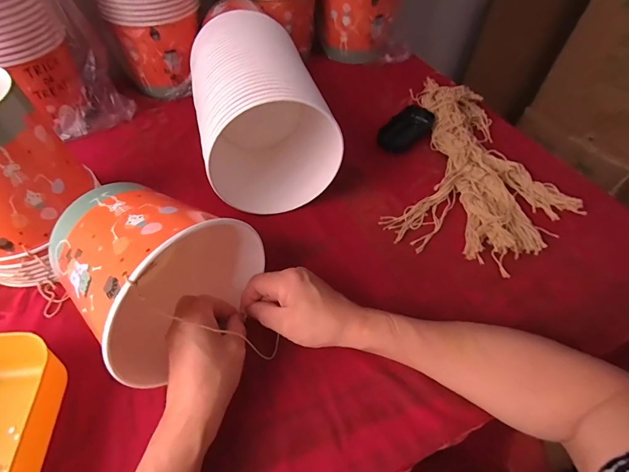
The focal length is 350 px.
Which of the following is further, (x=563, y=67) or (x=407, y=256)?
(x=563, y=67)

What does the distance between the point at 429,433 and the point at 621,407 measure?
0.14 metres

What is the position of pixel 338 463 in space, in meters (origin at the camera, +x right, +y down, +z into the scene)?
(0.020, 0.202, 0.300)

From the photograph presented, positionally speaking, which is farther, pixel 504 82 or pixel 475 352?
pixel 504 82

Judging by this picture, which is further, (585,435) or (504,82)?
(504,82)

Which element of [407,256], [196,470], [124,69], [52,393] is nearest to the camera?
[196,470]

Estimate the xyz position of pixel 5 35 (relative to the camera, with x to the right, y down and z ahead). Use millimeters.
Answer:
(-402, -259, 442)

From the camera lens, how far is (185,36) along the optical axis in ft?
1.93

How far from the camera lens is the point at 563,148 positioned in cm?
126.6

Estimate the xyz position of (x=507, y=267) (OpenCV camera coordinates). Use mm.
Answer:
(234, 40, 435)

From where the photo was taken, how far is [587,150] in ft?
3.94

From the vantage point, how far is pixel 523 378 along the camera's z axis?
0.941 feet

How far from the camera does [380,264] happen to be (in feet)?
1.41

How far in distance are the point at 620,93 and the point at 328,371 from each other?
3.751 ft

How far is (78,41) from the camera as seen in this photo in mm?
502

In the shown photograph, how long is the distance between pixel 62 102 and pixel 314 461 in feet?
2.02

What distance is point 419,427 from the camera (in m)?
0.33

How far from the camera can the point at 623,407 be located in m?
0.26

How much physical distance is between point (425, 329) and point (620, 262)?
0.31m

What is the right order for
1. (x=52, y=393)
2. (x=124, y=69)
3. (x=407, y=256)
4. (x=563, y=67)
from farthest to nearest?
(x=563, y=67), (x=124, y=69), (x=407, y=256), (x=52, y=393)

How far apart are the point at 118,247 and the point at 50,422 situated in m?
0.18

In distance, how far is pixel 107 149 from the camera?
1.820ft

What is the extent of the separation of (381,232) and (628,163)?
3.655 ft
